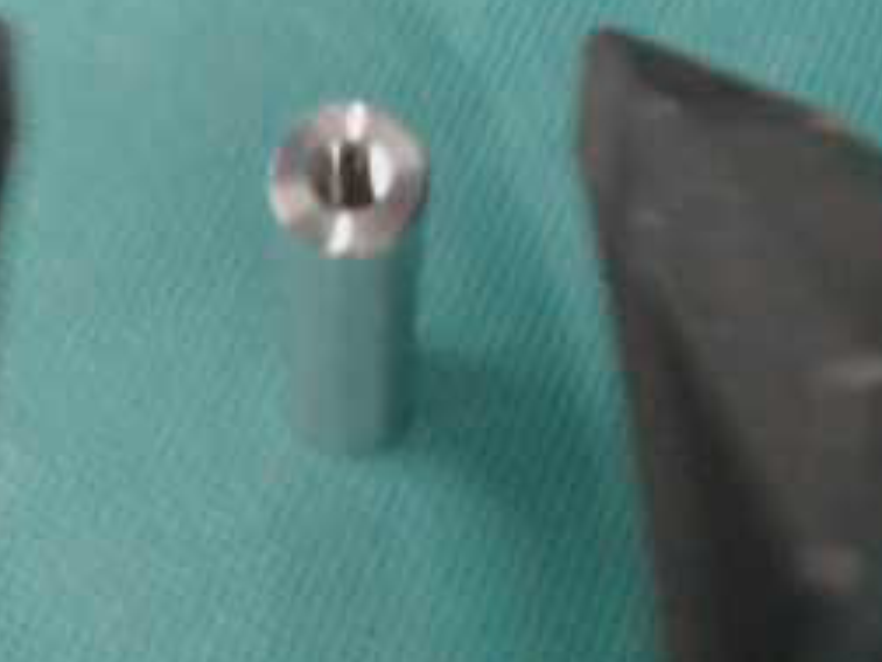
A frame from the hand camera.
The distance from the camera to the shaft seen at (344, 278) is seven inches.
